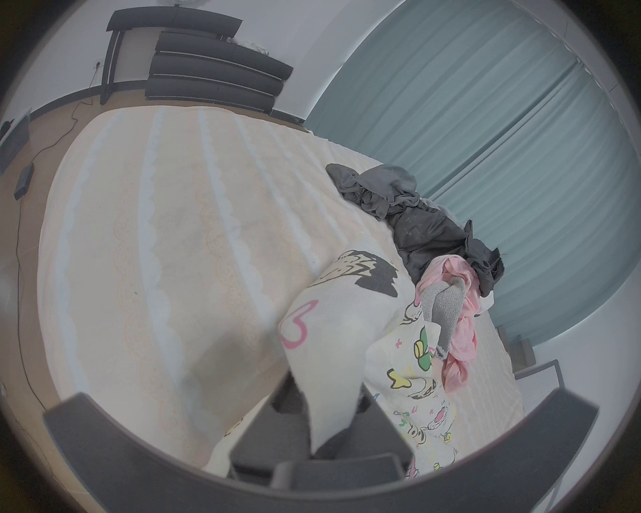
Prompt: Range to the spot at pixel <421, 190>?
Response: Estimated at 123.5 centimeters.

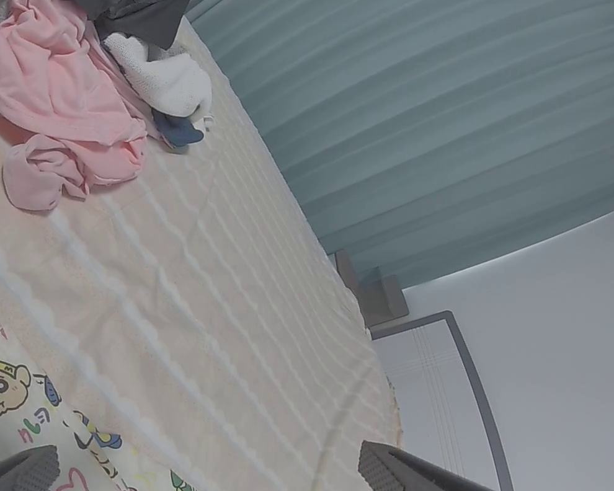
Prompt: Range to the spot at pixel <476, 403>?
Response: Estimated at 114.2 centimeters.

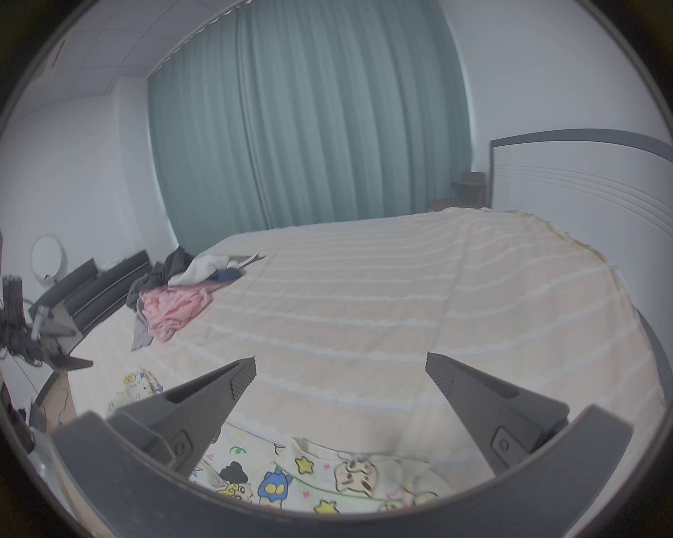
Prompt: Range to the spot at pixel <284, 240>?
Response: Estimated at 98.9 centimeters.

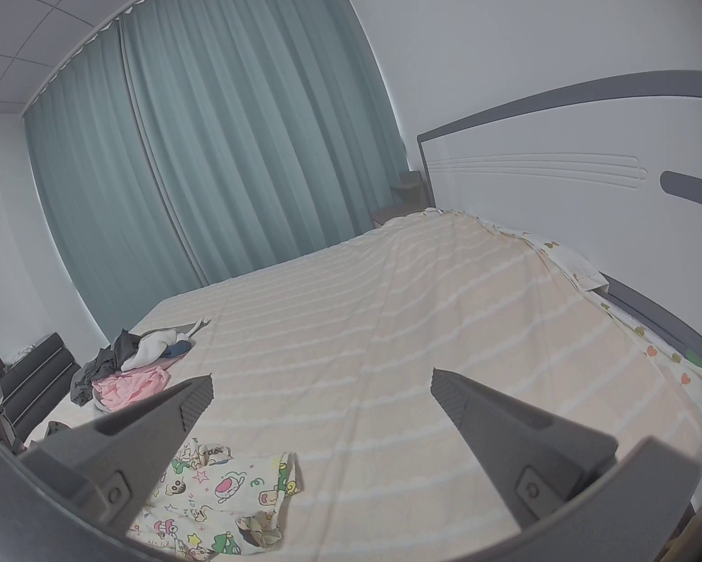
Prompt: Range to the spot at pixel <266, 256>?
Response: Estimated at 163.6 centimeters.

